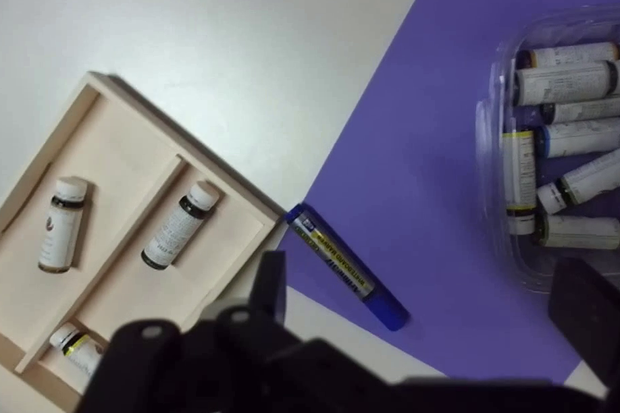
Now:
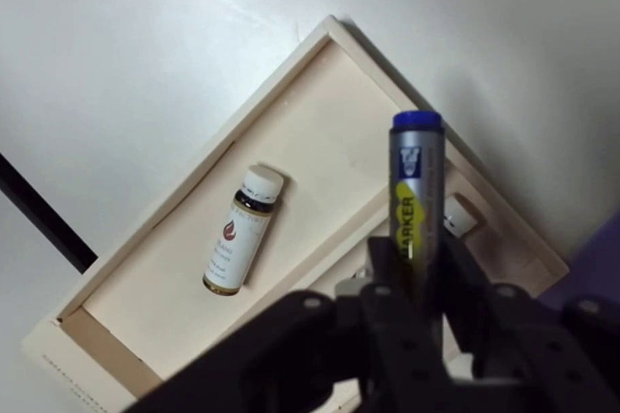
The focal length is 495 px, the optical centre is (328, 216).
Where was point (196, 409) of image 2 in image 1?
on the gripper
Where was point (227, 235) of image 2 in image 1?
[48, 227]
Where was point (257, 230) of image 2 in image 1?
[69, 221]
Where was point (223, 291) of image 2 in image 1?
[53, 270]
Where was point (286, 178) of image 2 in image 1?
[89, 183]
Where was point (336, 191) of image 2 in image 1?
[126, 190]
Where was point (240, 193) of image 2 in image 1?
[54, 197]
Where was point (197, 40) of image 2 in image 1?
[19, 96]
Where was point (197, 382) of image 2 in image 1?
on the gripper
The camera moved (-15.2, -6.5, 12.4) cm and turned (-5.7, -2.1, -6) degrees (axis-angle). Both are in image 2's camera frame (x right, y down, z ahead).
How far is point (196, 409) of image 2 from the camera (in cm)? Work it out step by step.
In image 1: it moves with the camera, so can't triangulate
Estimated depth ≈ 8.6 cm
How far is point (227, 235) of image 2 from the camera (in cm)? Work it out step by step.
In image 1: (48, 227)
Lens distortion: small
Corrected for the turn = (48, 227) rotated by (5.7, 2.1, 6) degrees = (73, 150)
Parallax in x = 73 - 227 = -154 px
Pixels from centre = 73 - 328 = -255 px
Depth = (focal length × move right - pixels from centre × move ahead) / parallax = (495 × (-15.2) - (-255) × 12.4) / (-154) = (-7524 - (-3162)) / (-154) = -4362 / (-154) = 28.3 cm
